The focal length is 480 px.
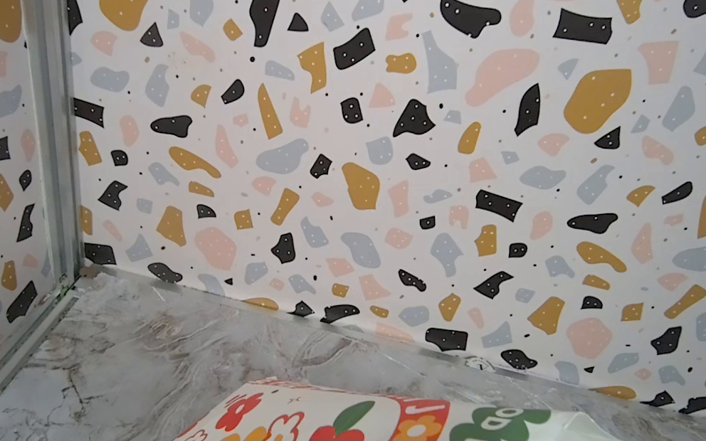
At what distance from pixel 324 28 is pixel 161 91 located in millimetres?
194

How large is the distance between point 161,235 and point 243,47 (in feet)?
0.850

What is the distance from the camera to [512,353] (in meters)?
0.679

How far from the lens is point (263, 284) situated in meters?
0.643

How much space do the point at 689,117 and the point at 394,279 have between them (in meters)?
0.346

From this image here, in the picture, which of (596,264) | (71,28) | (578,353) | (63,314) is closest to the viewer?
(71,28)

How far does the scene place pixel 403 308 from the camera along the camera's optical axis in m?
0.654

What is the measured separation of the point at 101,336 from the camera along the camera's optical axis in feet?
1.684

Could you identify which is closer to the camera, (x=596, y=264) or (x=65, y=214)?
(x=65, y=214)

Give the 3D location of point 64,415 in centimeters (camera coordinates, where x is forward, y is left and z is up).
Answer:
(42.3, 28.2, -17.8)

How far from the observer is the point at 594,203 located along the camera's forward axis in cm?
58.2

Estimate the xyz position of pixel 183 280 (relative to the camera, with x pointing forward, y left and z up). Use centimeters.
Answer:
(64.2, 24.2, -8.1)

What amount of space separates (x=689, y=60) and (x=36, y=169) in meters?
0.702

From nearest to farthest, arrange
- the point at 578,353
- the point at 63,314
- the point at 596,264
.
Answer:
the point at 63,314 < the point at 596,264 < the point at 578,353

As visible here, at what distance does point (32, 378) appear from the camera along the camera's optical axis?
1.460ft

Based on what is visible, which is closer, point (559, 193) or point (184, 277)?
point (559, 193)

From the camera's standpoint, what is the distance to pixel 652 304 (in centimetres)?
63.8

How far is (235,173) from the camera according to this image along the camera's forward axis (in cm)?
57.2

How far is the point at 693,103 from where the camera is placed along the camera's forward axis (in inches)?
21.02

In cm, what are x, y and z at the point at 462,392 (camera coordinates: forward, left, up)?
(59.6, -12.9, -19.9)

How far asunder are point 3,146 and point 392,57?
0.420m

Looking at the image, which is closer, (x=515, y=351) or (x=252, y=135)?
(x=252, y=135)

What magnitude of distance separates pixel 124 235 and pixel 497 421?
1.933ft
